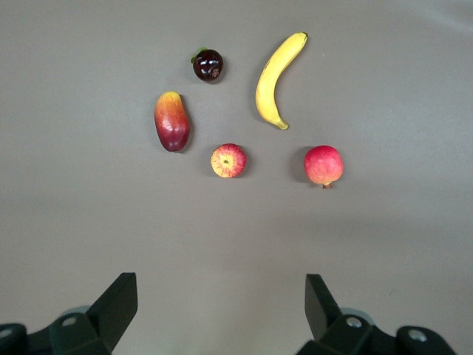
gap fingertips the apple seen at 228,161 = 40.9 cm.
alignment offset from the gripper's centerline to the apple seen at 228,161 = 1.0 cm left; 6.4 cm up.
